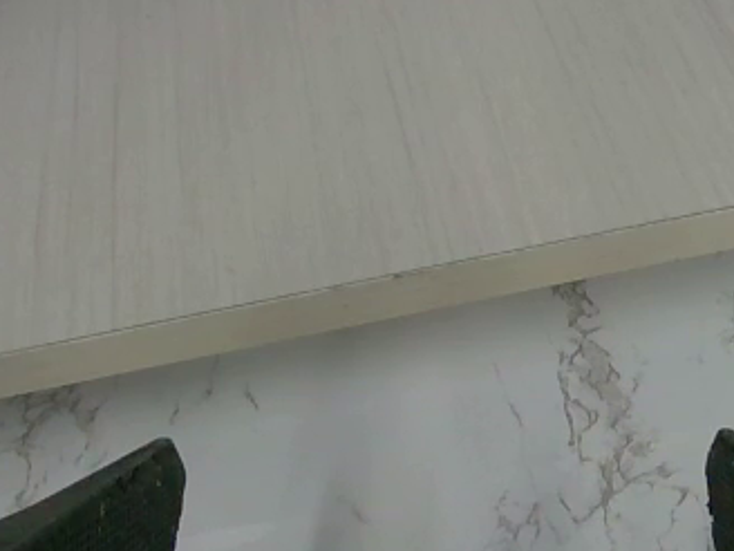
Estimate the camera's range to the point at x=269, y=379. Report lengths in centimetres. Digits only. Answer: 25.2
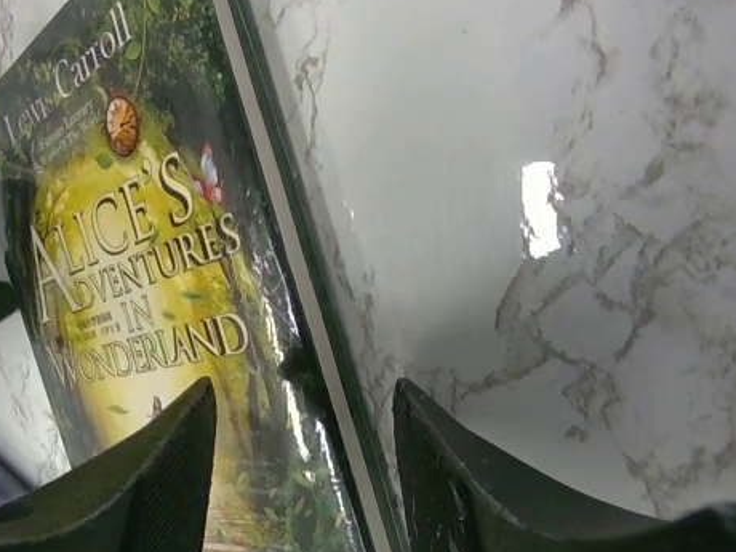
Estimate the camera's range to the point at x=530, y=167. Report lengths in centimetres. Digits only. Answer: 12.4
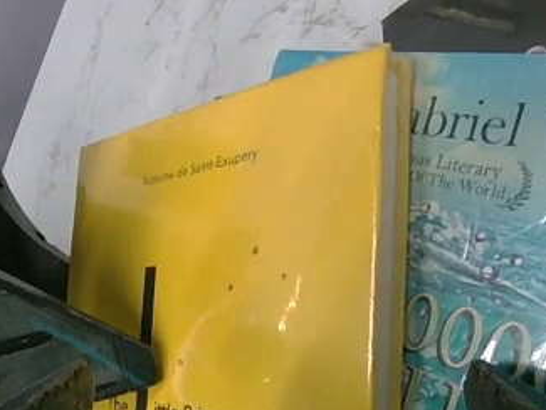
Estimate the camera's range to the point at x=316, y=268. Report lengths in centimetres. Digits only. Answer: 16.9
